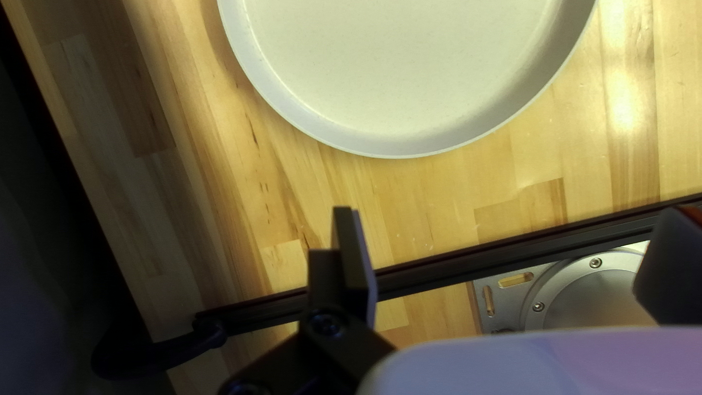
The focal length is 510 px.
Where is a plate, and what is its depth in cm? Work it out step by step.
Location: (400, 50)
Opposite edges: (237, 57), (568, 57)
Apparent size = 568 − 237 = 331 px
Real size ≈ 22.4 cm
Distance from the camera = focal length × real size ÷ apparent size = 510 × 22.4 ÷ 331 = 34.5 cm
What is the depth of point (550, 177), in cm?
39.4
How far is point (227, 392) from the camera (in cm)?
9.4
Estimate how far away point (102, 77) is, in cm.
37.7
